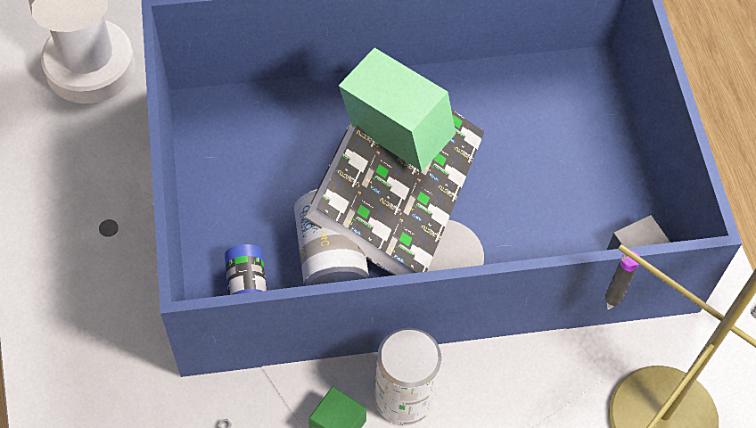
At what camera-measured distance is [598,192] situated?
1.47 m

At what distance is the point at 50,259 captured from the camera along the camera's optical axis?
1410 mm

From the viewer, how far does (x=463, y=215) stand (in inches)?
57.06

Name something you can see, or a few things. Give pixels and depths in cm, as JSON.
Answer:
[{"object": "can", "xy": [406, 375], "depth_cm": 121.7}, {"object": "marker", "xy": [620, 281], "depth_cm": 117.6}]

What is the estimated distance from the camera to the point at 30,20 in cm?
158.0

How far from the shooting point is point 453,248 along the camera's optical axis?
1.42 m

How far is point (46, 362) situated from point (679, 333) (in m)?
0.72

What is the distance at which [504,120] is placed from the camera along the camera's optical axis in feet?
4.98

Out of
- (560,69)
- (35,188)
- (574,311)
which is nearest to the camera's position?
(574,311)

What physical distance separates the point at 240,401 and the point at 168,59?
0.43m

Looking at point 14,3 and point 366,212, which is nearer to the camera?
point 366,212

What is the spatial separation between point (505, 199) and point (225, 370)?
39.6cm

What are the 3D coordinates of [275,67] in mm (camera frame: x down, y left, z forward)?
(-185, 129, 1518)

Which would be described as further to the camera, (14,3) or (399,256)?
(14,3)

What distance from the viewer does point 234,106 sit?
151.8 cm

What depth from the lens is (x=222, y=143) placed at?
1491mm

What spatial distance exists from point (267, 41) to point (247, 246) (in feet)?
0.87

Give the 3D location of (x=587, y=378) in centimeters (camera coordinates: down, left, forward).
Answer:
(18.5, -23.5, 135.1)
